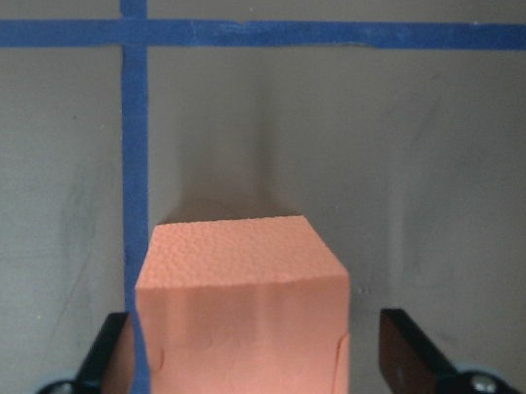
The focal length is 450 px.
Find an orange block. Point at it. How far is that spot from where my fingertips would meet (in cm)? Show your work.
Where the fingertips would meet: at (253, 325), depth ≈ 16.0 cm
Orange block: at (242, 299), depth ≈ 12.3 cm
Ahead = object depth − fingertip depth = 12.3 − 16.0 = -3.7 cm
Right of the fingertips ≈ -0.6 cm
Down from the fingertips ≈ -2.1 cm
Total distance = √(ahead² + right² + down²) = √((-3.7)² + (-0.6)² + (-2.1)²) = 4.3 cm
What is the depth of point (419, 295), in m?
0.185
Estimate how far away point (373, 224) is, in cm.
18.0
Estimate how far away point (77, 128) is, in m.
0.171
